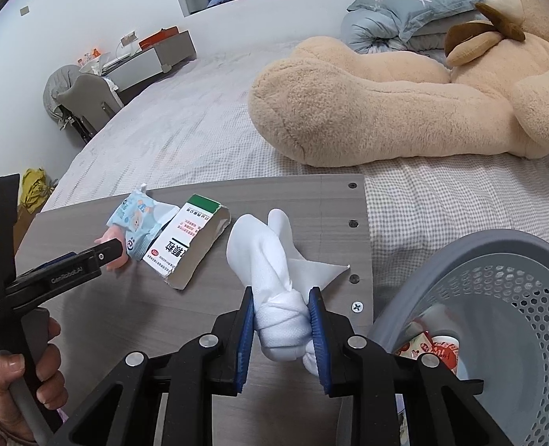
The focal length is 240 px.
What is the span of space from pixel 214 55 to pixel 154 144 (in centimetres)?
119.2

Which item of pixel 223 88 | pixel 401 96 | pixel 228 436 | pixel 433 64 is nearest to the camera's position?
pixel 228 436

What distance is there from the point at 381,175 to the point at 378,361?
1.201 ft

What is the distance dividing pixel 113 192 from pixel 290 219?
52.6 centimetres

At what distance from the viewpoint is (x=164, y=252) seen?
0.185 metres

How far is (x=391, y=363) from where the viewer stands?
2.34 inches

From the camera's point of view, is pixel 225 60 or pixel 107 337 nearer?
pixel 107 337

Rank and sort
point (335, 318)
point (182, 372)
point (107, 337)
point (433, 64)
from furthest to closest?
point (433, 64) → point (107, 337) → point (335, 318) → point (182, 372)

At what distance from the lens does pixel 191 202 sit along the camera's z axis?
0.213m

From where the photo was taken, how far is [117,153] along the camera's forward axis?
0.666 meters

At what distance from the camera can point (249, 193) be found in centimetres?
24.7

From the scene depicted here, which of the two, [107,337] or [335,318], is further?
[107,337]

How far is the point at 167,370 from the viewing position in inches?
2.48

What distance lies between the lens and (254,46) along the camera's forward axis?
1.274 metres

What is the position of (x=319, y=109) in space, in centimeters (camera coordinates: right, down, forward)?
(5.5, -14.3, 27.7)

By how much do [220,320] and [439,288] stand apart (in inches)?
6.36

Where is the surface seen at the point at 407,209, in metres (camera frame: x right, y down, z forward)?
(0.199, -0.022, 0.326)

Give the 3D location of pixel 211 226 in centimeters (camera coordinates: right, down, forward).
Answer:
(-5.4, 0.3, 20.6)

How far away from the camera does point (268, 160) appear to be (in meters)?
0.441

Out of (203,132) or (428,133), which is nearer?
(428,133)

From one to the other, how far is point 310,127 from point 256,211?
0.143 meters

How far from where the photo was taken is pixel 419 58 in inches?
17.77

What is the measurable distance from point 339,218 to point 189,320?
153 mm
